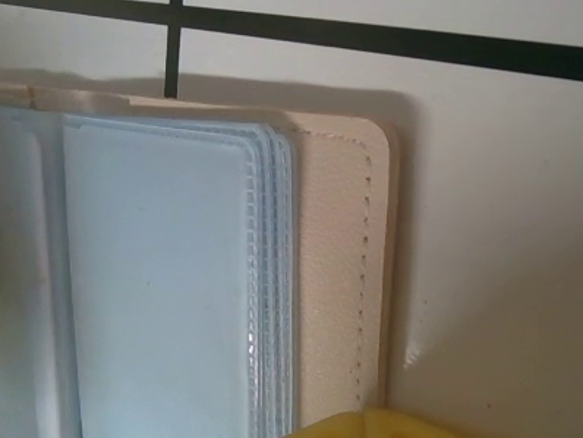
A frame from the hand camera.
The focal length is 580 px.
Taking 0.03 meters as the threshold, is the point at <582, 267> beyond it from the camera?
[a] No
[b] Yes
[b] Yes
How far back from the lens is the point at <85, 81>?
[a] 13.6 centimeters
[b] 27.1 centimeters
[a] 13.6 centimeters
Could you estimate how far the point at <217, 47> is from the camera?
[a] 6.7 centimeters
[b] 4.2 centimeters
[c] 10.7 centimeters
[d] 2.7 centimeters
[c] 10.7 centimeters
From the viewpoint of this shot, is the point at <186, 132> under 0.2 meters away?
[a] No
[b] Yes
[b] Yes
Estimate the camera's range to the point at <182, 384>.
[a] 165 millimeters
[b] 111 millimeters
[b] 111 millimeters
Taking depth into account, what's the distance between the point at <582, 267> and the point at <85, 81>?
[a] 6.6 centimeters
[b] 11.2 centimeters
[b] 11.2 centimeters
